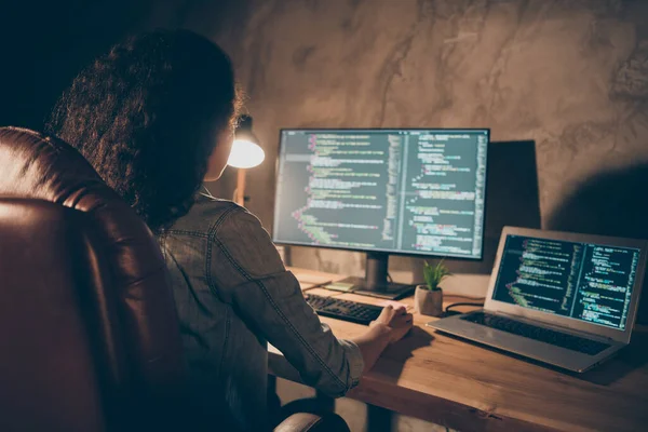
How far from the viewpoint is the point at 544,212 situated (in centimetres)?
146

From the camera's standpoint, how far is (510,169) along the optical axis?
4.98 feet

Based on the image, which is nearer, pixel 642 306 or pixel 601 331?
pixel 601 331

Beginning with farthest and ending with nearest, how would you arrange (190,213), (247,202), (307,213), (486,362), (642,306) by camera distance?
1. (247,202)
2. (307,213)
3. (642,306)
4. (486,362)
5. (190,213)

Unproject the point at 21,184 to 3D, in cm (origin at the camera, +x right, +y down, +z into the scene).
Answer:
(-33, -4, 54)

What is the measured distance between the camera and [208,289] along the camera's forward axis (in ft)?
2.67

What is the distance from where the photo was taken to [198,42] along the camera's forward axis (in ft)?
2.70

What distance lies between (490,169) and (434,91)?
0.32m

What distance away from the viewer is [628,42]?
52.4 inches

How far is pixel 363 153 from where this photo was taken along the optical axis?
1530 millimetres

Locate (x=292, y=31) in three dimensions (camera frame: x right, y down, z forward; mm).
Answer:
(-124, -719, 1901)

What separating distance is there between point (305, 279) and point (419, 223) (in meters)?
0.45

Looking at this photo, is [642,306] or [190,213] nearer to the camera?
[190,213]

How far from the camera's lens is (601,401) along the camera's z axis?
810 mm

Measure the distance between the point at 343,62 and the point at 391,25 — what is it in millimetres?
214

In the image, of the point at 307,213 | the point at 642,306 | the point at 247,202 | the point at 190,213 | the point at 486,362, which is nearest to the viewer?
the point at 190,213

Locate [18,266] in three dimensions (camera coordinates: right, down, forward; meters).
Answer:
(-0.30, 0.05, 0.48)

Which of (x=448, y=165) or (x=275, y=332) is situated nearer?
(x=275, y=332)

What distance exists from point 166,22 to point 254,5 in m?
0.48

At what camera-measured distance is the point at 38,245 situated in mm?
476

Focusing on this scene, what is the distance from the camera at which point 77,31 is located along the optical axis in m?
2.25

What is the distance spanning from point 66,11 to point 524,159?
2072 millimetres

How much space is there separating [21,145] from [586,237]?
3.81 ft
